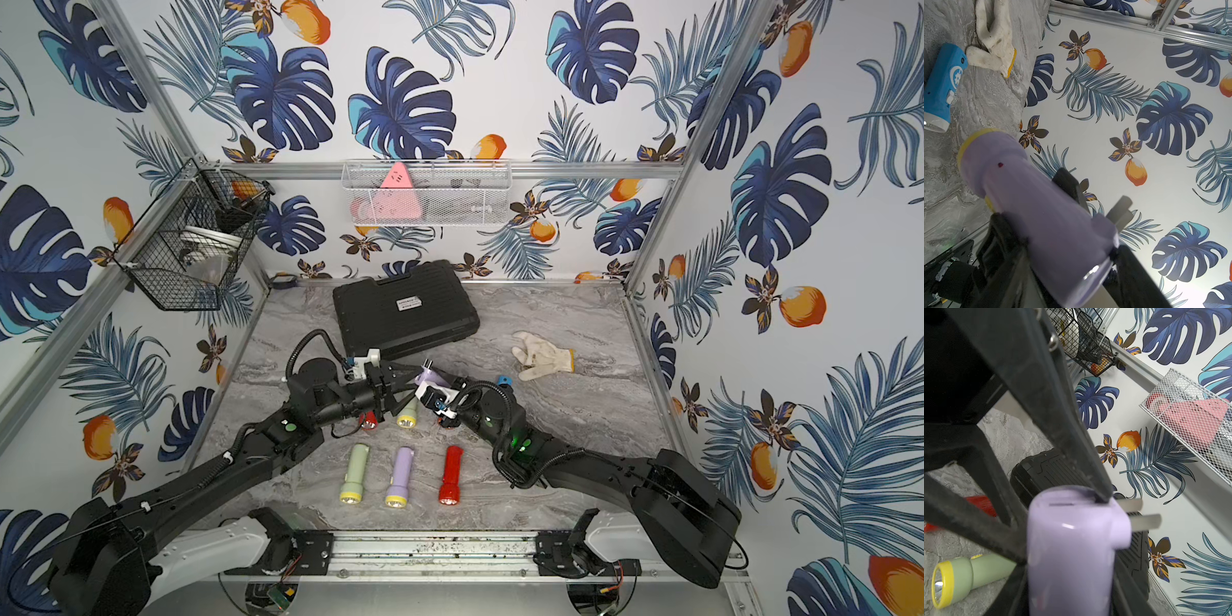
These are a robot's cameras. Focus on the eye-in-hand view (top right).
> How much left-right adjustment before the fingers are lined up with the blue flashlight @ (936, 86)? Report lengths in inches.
Left by 7.1 inches
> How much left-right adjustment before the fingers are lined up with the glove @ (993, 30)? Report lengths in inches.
Left by 5.7 inches
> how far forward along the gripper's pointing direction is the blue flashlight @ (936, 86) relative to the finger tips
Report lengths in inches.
About 8.3 inches
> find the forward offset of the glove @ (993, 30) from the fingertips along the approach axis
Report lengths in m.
About 0.362 metres
